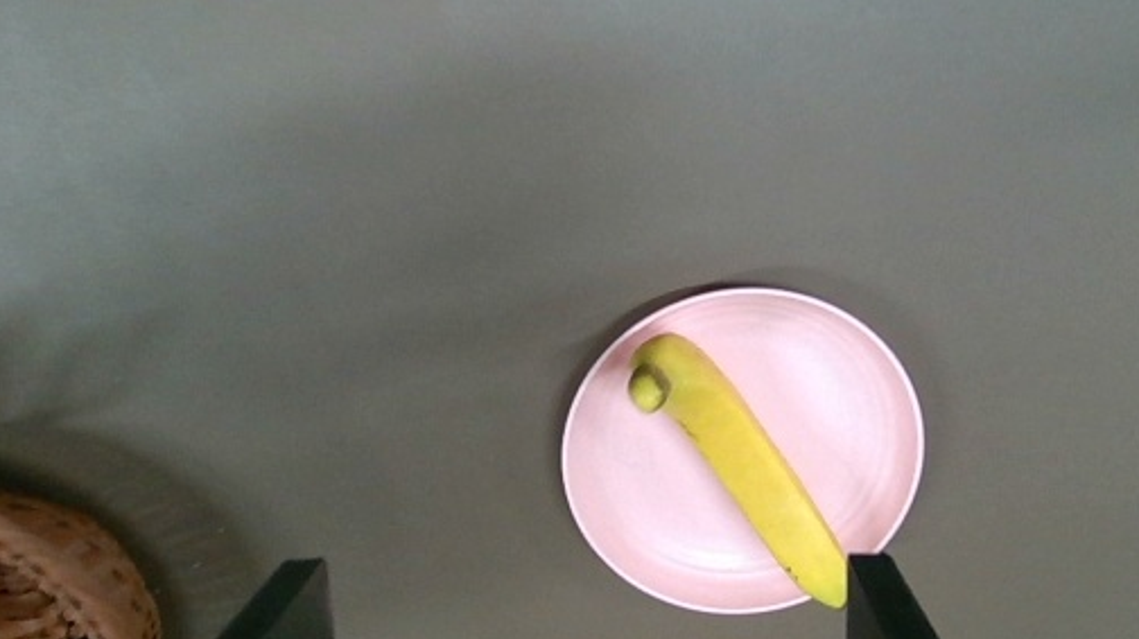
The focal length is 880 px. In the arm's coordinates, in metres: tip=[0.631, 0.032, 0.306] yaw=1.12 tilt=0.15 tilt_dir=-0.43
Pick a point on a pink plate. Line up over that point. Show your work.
Pink plate: at (835, 398)
Spot straight below the gripper: (618, 217)
Gap right in the picture: about 0.117 m
Gap up in the picture: about -0.101 m
Picture right, in the arm's axes = (cos(yaw), sin(yaw)) = (cos(1.12), sin(1.12)) = (0.436, 0.900)
Picture up, in the arm's axes = (-sin(yaw), cos(yaw)) = (-0.900, 0.436)
Move = gap right * picture right + gap up * picture up = 0.117 * (0.436, 0.900) + (-0.101) * (-0.900, 0.436) = (0.142, 0.061) m
New position = tip + move = (0.631, 0.032) + (0.142, 0.061) = (0.773, 0.093) m
Distance to move = sqrt(0.142^2 + 0.061^2) = 0.155 m
Lined up before moving (within 0.02 m)? 0.155 >= 0.02, so no
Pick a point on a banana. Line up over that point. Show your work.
Banana: at (674, 380)
Spot straight below the gripper: (618, 217)
Gap right in the picture: about 0.028 m
Gap up in the picture: about -0.080 m
Picture right, in the arm's axes = (cos(yaw), sin(yaw)) = (cos(1.12), sin(1.12)) = (0.436, 0.900)
Picture up, in the arm's axes = (-sin(yaw), cos(yaw)) = (-0.900, 0.436)
Move = gap right * picture right + gap up * picture up = 0.028 * (0.436, 0.900) + (-0.080) * (-0.900, 0.436) = (0.084, -0.010) m
New position = tip + move = (0.631, 0.032) + (0.084, -0.010) = (0.715, 0.022) m
Distance to move = sqrt(0.084^2 + (-0.010)^2) = 0.085 m
Lined up before moving (within 0.02 m)? 0.085 >= 0.02, so no
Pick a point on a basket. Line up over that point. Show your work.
Basket: at (50, 561)
Spot straight below the gripper: (618, 217)
Gap right in the picture: about -0.282 m
Gap up in the picture: about -0.155 m
Picture right, in the arm's axes = (cos(yaw), sin(yaw)) = (cos(1.12), sin(1.12)) = (0.436, 0.900)
Picture up, in the arm's axes = (-sin(yaw), cos(yaw)) = (-0.900, 0.436)
Move = gap right * picture right + gap up * picture up = -0.282 * (0.436, 0.900) + (-0.155) * (-0.900, 0.436) = (0.017, -0.321) m
New position = tip + move = (0.631, 0.032) + (0.017, -0.321) = (0.648, -0.289) m
Distance to move = sqrt(0.017^2 + (-0.321)^2) = 0.321 m
Lined up before moving (within 0.02 m)? 0.321 >= 0.02, so no
